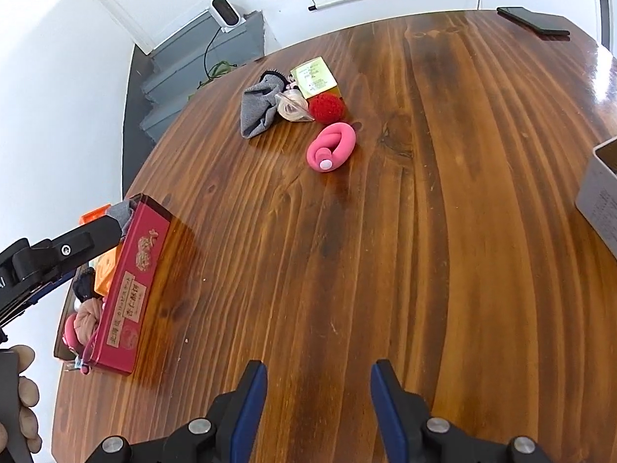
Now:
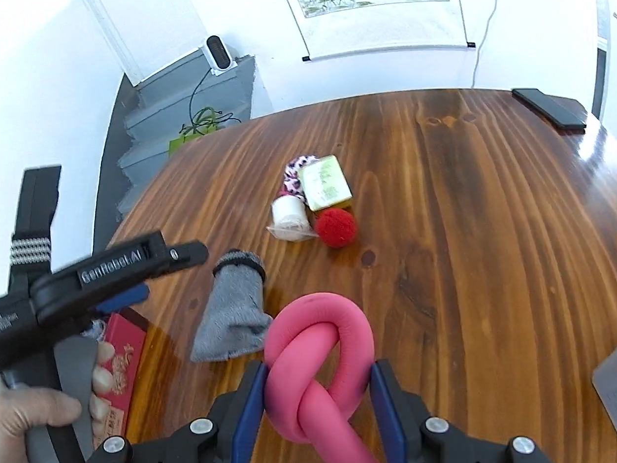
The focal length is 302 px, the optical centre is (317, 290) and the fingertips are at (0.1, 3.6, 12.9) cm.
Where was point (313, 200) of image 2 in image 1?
[306, 91]
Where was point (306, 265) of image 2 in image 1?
[303, 142]
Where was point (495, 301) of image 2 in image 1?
[468, 142]
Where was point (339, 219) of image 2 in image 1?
[326, 99]
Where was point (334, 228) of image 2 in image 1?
[323, 106]
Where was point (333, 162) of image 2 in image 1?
[320, 61]
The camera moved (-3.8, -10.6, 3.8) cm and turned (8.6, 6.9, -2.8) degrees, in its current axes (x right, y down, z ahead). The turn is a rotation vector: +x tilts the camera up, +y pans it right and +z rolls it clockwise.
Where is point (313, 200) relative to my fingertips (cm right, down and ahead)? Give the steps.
Match in image 1: (306, 91)
Lens distortion: too large to triangulate
Depth by eye ≈ 30.8 cm
Right of the camera ≈ -0.3 cm
Down from the camera ≈ -9.4 cm
Offset = (right, down, depth) - fingertips = (-0.3, -9.4, 30.8) - (0.1, 3.6, 12.9) = (-0.4, -13.0, 17.9) cm
If I closed now, would that point be between the fingertips? no
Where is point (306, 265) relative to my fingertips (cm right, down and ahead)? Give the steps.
Match in image 1: (303, 142)
Lens distortion: too large to triangulate
Depth by eye ≈ 31.8 cm
Right of the camera = (x - centre x) * depth / focal length = (306 - 317) * 31.8 / 302 = -1.2 cm
Down from the camera = (y - centre y) * depth / focal length = (265 - 290) * 31.8 / 302 = -2.6 cm
Offset = (right, down, depth) - fingertips = (-1.2, -2.6, 31.8) - (0.1, 3.6, 12.9) = (-1.3, -6.2, 18.9) cm
If I closed now, would that point be between the fingertips? no
